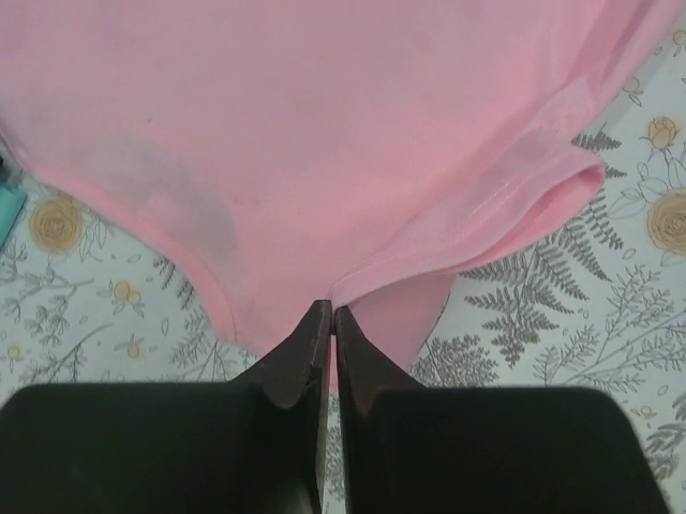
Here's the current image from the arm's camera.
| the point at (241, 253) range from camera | 10.1 in |
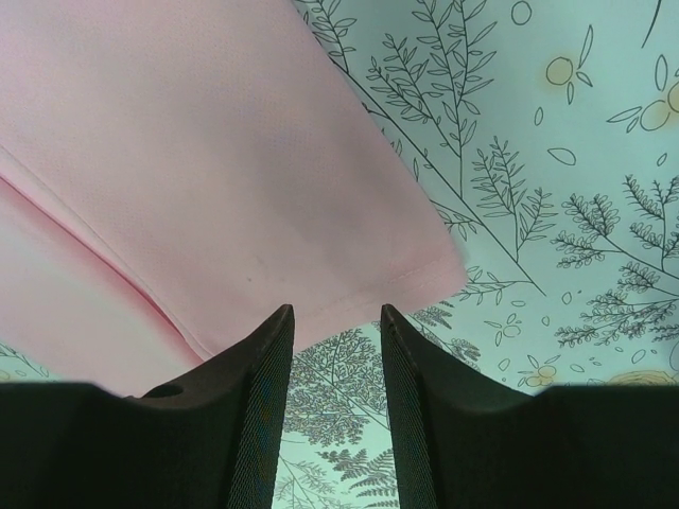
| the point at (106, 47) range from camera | 5.4 in |
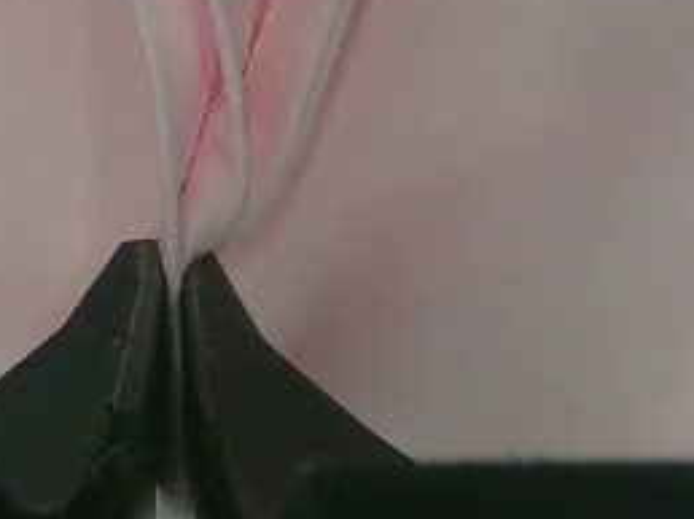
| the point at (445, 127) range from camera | 6.8 in |
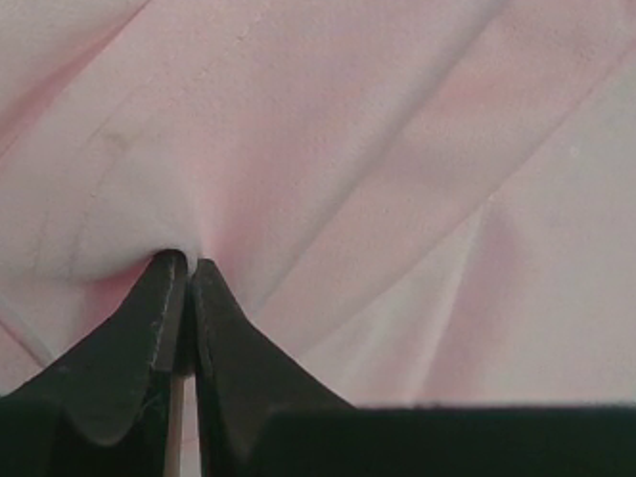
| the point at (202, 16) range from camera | 6.1 in |
